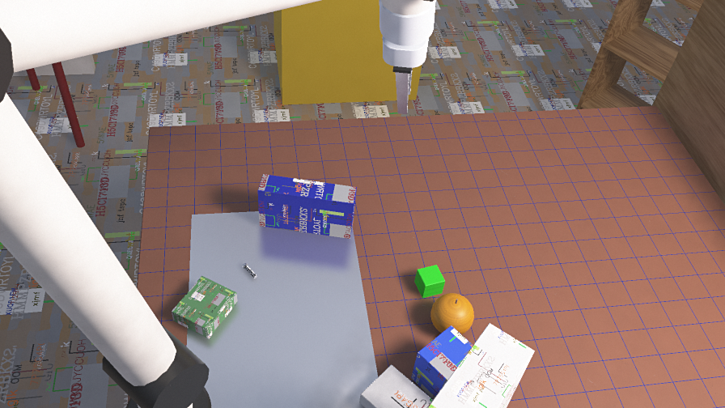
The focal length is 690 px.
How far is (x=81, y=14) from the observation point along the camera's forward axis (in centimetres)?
46.5

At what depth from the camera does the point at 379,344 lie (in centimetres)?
107.4

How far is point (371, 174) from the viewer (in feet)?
4.371

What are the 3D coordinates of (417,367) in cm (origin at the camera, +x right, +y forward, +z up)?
(8.1, 100.6, -24.0)

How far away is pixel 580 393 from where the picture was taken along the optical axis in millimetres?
1043

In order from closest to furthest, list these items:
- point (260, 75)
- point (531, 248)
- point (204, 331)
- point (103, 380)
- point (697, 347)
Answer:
point (204, 331)
point (697, 347)
point (531, 248)
point (103, 380)
point (260, 75)

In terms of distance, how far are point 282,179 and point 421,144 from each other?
353mm

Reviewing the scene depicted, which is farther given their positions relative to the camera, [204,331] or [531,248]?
[531,248]

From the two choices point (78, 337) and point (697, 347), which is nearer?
point (697, 347)

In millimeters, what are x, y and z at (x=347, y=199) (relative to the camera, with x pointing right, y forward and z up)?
(-25, 1154, 7)

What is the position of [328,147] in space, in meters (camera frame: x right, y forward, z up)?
(-0.069, 1.375, 0.113)

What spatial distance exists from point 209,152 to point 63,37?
34.74 inches

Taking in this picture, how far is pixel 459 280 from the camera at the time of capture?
1.172 m

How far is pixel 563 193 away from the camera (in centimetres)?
133.9

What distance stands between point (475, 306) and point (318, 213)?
12.09 inches

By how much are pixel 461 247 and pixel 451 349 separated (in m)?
0.272

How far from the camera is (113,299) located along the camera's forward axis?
65.8 cm

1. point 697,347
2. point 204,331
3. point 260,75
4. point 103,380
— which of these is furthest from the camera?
point 260,75

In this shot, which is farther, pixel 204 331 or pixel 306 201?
pixel 306 201

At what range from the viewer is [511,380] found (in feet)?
2.368

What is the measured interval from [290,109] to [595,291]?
1.629 m

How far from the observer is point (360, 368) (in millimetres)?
1042

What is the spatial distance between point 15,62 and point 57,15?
0.041 m
